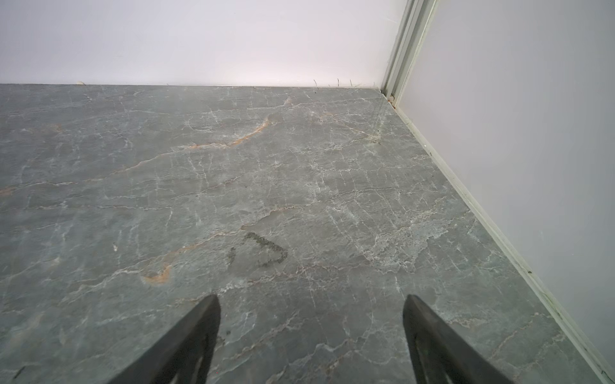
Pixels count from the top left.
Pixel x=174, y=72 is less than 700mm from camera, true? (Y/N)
Y
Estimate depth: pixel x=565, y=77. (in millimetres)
208mm
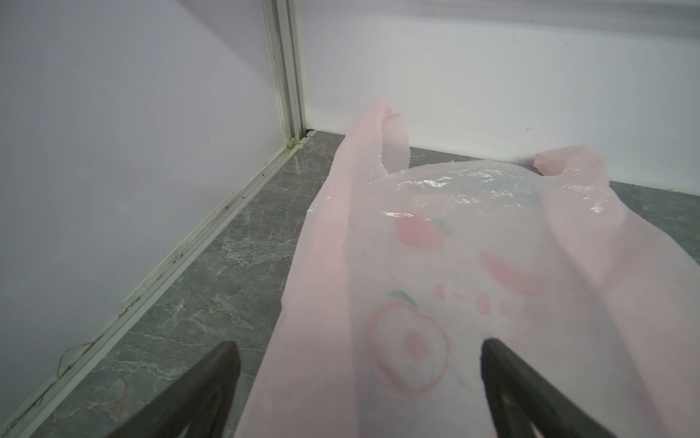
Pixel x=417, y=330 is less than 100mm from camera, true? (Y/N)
N
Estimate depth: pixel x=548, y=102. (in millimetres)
355mm
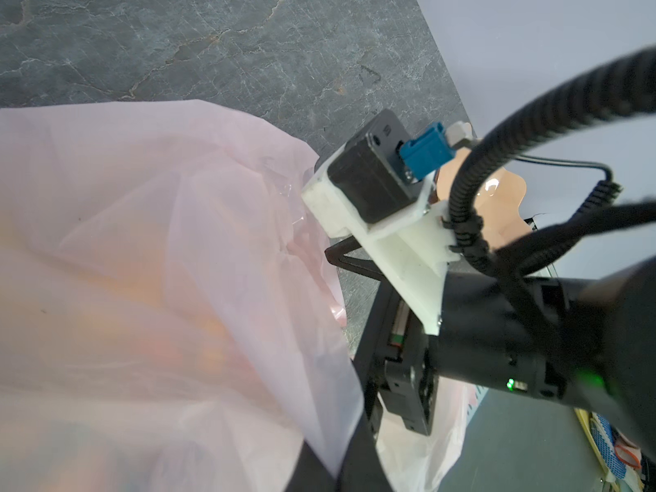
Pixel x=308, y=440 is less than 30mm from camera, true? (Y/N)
N
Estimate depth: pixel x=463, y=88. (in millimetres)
594mm
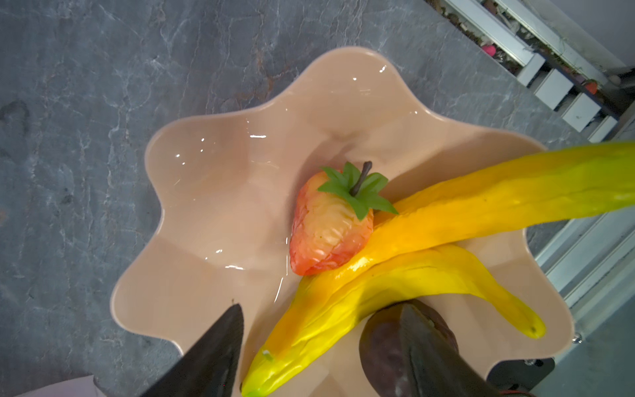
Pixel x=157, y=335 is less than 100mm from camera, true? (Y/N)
N
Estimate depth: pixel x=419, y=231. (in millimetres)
129mm
